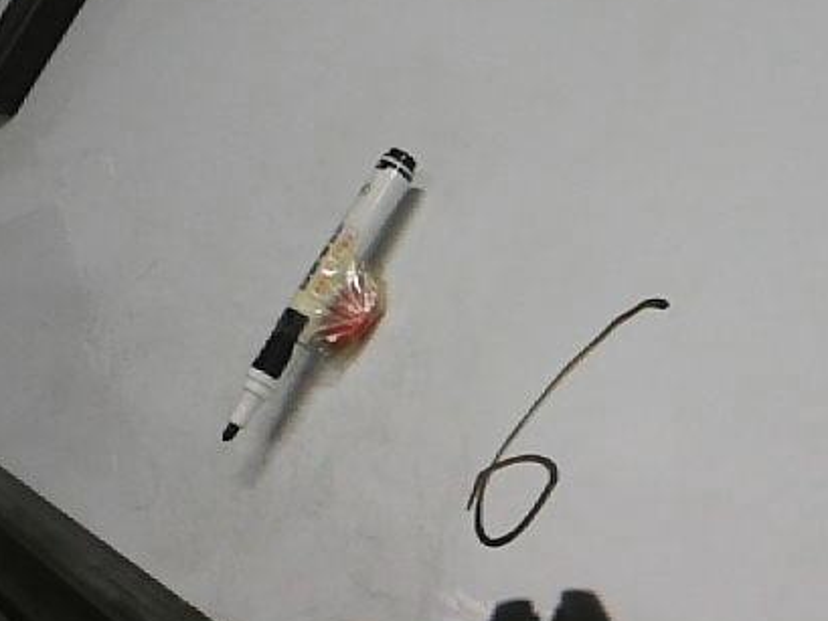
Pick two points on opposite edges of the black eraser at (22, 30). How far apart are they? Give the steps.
Actual size ≈ 4.8 cm
Edges: (0, 17), (54, 50)
Size in the image = √((54 - 0)² + (50 - 17)²) = 63 px
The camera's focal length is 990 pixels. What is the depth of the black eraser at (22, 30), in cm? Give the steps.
Distance = focal length × actual size / size in the image = 990 × 4.8 / 63 = 75.4 cm
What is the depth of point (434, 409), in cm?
37.1
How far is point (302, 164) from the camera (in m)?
0.487
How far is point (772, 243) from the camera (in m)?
0.317
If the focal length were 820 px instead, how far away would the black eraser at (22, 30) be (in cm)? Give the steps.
Distance = focal length × actual size / size in the image = 820 × 4.8 / 63 = 62.5 cm
